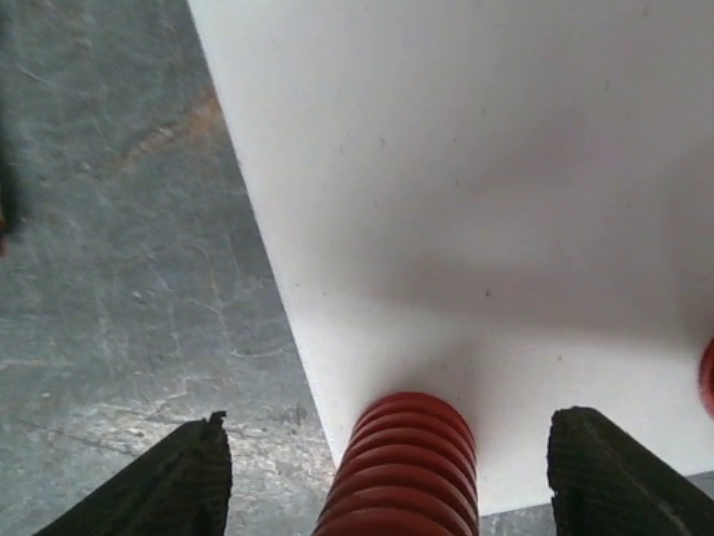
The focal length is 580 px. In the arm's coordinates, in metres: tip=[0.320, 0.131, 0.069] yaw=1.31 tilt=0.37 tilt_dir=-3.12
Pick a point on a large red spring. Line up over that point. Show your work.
Large red spring: at (400, 504)
Spot straight below the gripper: (395, 369)
Error right in the picture ~ 0.004 m
Error up in the picture ~ -0.007 m
Picture right, in the arm's axes = (cos(yaw), sin(yaw)) = (cos(1.31), sin(1.31)) = (0.258, 0.966)
Picture up, in the arm's axes = (-sin(yaw), cos(yaw)) = (-0.966, 0.258)
Move = error right * picture right + error up * picture up = 0.004 * (0.258, 0.966) + (-0.007) * (-0.966, 0.258) = (0.008, 0.002) m
Target = tip + move = (0.320, 0.131) + (0.008, 0.002) = (0.328, 0.133) m
Distance to move = sqrt(0.008**2 + 0.002**2) = 0.008 m
Lined up before moving (within 0.02 m)? 0.008 < 0.02, so yes
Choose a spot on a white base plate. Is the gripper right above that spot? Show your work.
White base plate: at (531, 157)
Spot straight below the gripper: (395, 369)
Error right in the picture ~ 0.029 m
Error up in the picture ~ 0.049 m
Picture right, in the arm's axes = (cos(yaw), sin(yaw)) = (cos(1.31), sin(1.31)) = (0.258, 0.966)
Picture up, in the arm's axes = (-sin(yaw), cos(yaw)) = (-0.966, 0.258)
Move = error right * picture right + error up * picture up = 0.029 * (0.258, 0.966) + 0.049 * (-0.966, 0.258) = (-0.040, 0.041) m
Target = tip + move = (0.320, 0.131) + (-0.040, 0.041) = (0.280, 0.172) m
Distance to move = sqrt((-0.040)**2 + 0.041**2) = 0.057 m
Lined up (within 0.02 m)? 0.057 >= 0.02, so no
